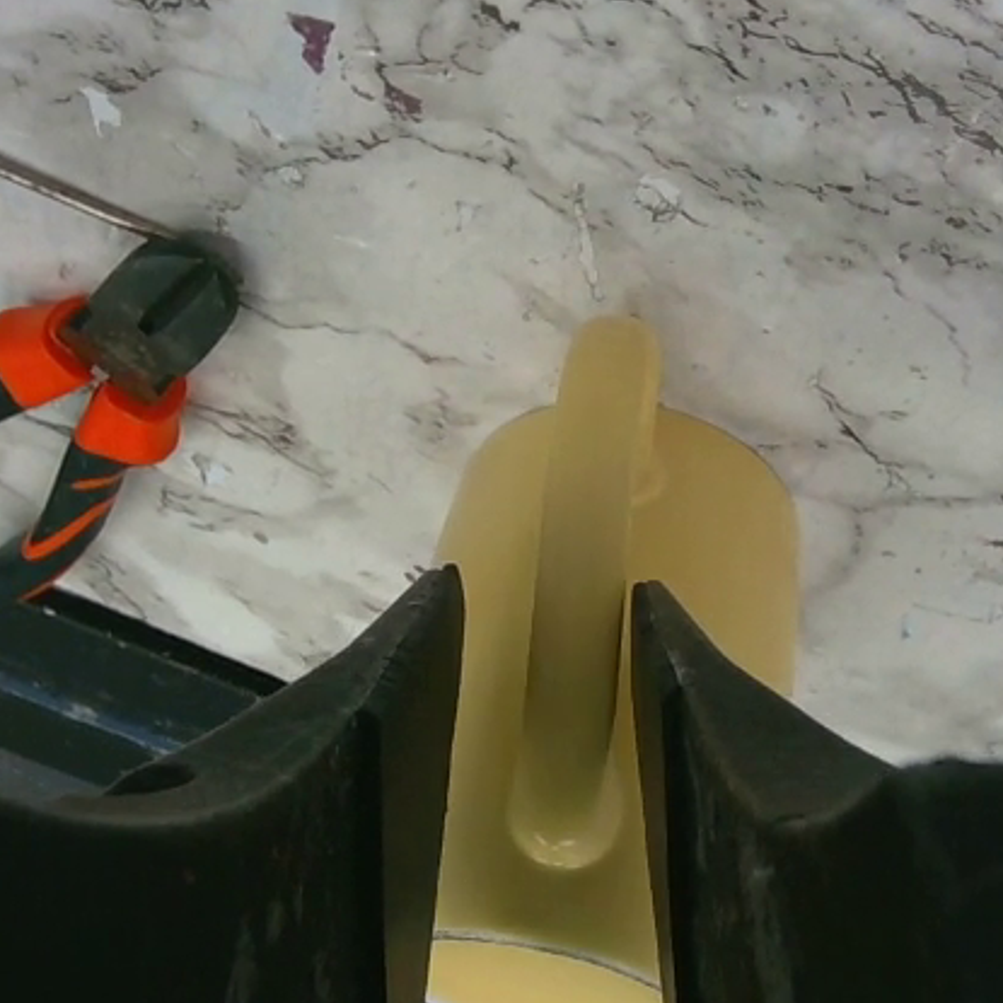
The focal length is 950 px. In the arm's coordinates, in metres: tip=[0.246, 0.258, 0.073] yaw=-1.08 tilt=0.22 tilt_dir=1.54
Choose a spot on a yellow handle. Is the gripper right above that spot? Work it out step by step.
Yellow handle: at (564, 808)
Where the gripper would land: (543, 595)
Offset right in the image ≈ 0.008 m
Offset up in the image ≈ -0.013 m
Image right, in the arm's axes = (cos(yaw), sin(yaw)) = (cos(-1.08), sin(-1.08)) = (0.471, -0.882)
Image up, in the arm's axes = (-sin(yaw), cos(yaw)) = (0.882, 0.471)
Move = offset right * image right + offset up * image up = 0.008 * (0.471, -0.882) + (-0.013) * (0.882, 0.471) = (-0.008, -0.013) m
New position = tip + move = (0.246, 0.258) + (-0.008, -0.013) = (0.238, 0.245) m
Distance to move = sqrt((-0.008)^2 + (-0.013)^2) = 0.015 m
Lined up (within 0.02 m)? 0.015 < 0.02, so yes
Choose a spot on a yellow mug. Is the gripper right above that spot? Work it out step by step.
Yellow mug: at (598, 494)
Where the gripper would land: (543, 595)
Offset right in the image ≈ 0.006 m
Offset up in the image ≈ 0.014 m
Image right, in the arm's axes = (cos(yaw), sin(yaw)) = (cos(-1.08), sin(-1.08)) = (0.471, -0.882)
Image up, in the arm's axes = (-sin(yaw), cos(yaw)) = (0.882, 0.471)
Move = offset right * image right + offset up * image up = 0.006 * (0.471, -0.882) + 0.014 * (0.882, 0.471) = (0.015, 0.001) m
New position = tip + move = (0.246, 0.258) + (0.015, 0.001) = (0.261, 0.259) m
Distance to move = sqrt(0.015^2 + 0.001^2) = 0.015 m
Lined up (within 0.02 m)? 0.015 < 0.02, so yes
